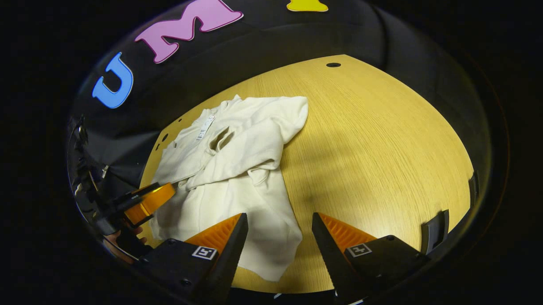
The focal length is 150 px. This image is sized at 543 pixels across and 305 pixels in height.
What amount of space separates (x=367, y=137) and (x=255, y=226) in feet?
0.804

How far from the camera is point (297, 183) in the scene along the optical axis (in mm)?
212

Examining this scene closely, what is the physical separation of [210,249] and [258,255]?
0.122 meters

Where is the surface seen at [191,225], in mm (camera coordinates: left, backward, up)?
(166, -220, -169)

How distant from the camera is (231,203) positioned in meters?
0.207

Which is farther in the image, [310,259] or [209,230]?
[310,259]

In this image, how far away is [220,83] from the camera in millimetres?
538

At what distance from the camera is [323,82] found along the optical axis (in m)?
0.352

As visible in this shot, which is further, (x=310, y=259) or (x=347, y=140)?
(x=347, y=140)

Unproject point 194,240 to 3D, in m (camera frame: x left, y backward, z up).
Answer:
(0.063, -0.080, -0.079)

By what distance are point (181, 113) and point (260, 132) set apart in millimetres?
661

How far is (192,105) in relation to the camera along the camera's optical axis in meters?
0.606

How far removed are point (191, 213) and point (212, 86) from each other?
0.581m

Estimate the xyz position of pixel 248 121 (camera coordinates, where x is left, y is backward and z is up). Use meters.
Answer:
(0.050, -0.306, 0.078)

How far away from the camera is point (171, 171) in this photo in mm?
330

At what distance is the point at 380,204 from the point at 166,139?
835 millimetres

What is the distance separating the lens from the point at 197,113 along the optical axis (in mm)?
565

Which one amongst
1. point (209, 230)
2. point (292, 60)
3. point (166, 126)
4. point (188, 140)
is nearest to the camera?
point (209, 230)

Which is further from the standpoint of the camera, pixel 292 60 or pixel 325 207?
pixel 292 60

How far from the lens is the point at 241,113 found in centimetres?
38.5

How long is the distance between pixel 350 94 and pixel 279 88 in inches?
8.71

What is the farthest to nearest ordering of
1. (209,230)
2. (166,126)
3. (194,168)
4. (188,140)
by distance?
(166,126) → (188,140) → (194,168) → (209,230)

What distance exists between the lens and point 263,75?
1.743 ft
